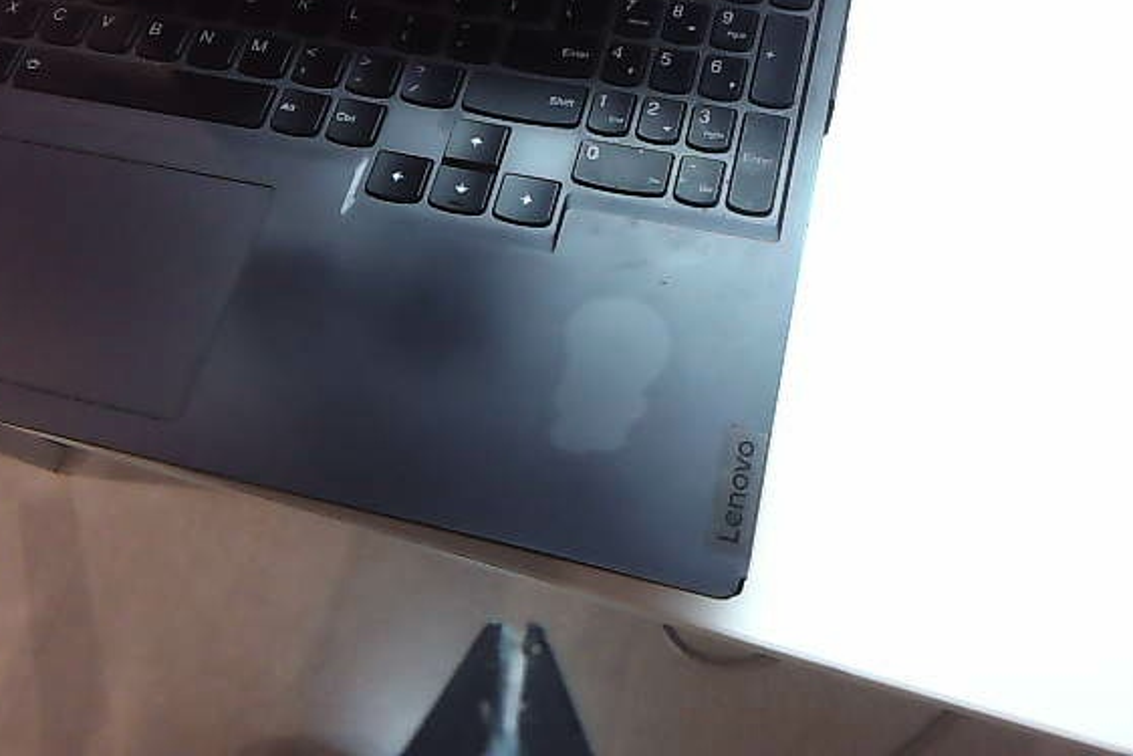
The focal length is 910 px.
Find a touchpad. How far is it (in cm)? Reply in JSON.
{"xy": [91, 267], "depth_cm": 28.4}
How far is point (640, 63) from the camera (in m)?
0.290
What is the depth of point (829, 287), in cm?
27.5
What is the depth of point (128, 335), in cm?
27.3
